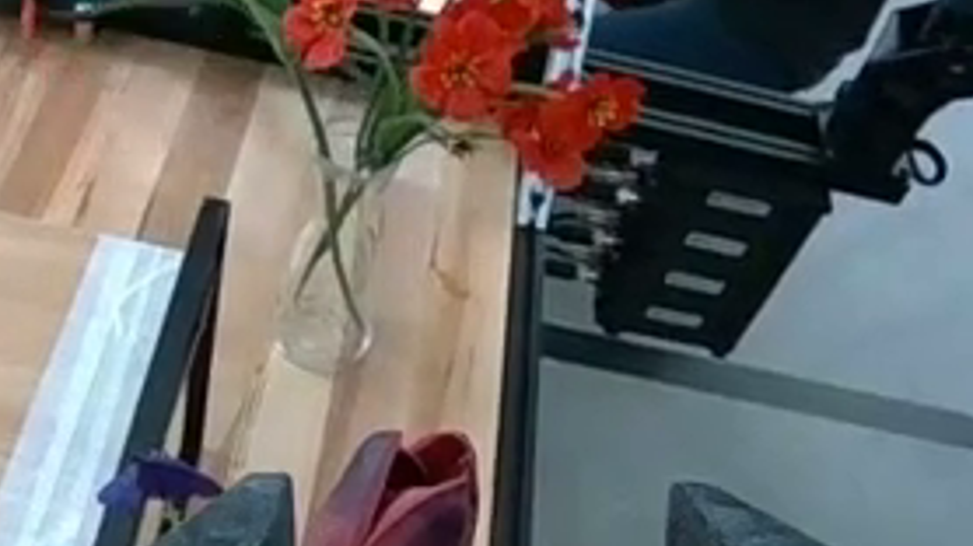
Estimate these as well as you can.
The dark red bloom at pixel [467, 57] lies at roughly 40.8 cm from the camera.
In reality, the dark red bloom at pixel [467, 57] is 3.3 cm wide.
